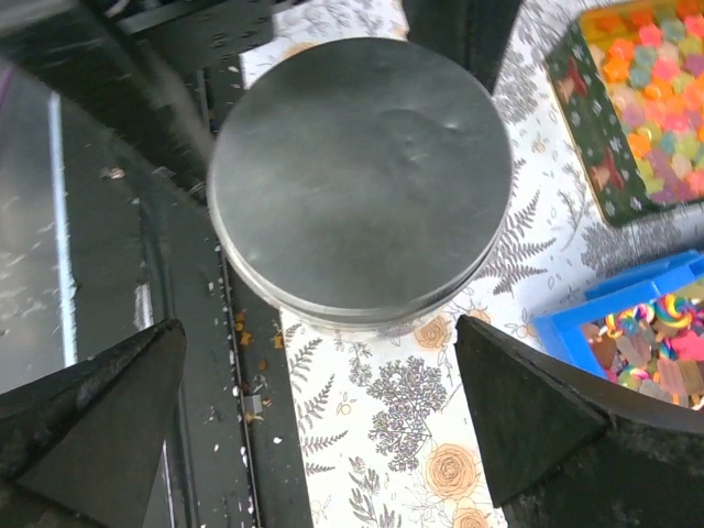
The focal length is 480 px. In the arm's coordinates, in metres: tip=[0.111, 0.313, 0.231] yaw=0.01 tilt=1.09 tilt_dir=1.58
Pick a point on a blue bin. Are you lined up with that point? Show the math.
Blue bin: at (655, 279)
Where the gripper would land, going straight down: (318, 327)
Gap right in the picture ≈ 0.194 m
Gap up in the picture ≈ 0.038 m
Picture right, in the arm's axes = (cos(yaw), sin(yaw)) = (cos(0.01), sin(0.01)) = (1.000, 0.010)
Picture up, in the arm's axes = (-sin(yaw), cos(yaw)) = (-0.010, 1.000)
Move = gap right * picture right + gap up * picture up = 0.194 * (1.000, 0.010) + 0.038 * (-0.010, 1.000) = (0.194, 0.040) m
New position = tip + move = (0.111, 0.313) + (0.194, 0.040) = (0.305, 0.353) m
Length of the move = sqrt(0.194^2 + 0.040^2) = 0.198 m
Lined up (within 0.02 m)? 0.198 >= 0.02, so no
